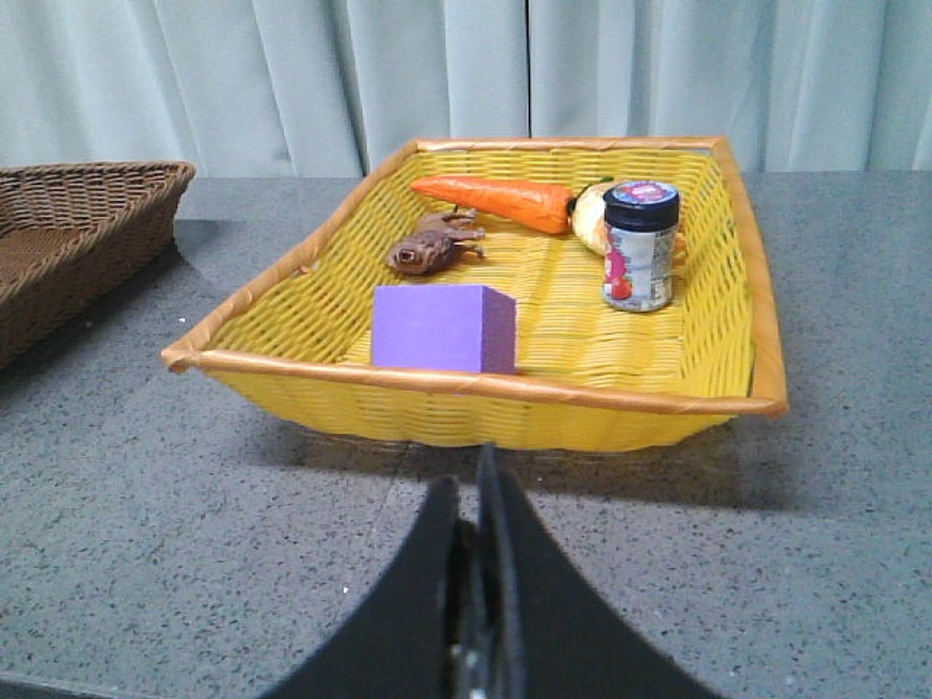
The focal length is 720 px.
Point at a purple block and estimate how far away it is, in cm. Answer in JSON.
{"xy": [440, 328], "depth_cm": 34.7}
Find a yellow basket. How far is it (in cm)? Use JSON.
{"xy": [495, 395], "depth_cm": 31.7}
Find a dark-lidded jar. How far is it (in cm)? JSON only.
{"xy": [641, 245], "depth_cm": 46.3}
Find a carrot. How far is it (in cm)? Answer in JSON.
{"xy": [495, 204], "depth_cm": 60.4}
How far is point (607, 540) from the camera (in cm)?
33.0
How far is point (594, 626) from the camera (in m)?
0.072
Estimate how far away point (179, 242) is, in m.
0.689
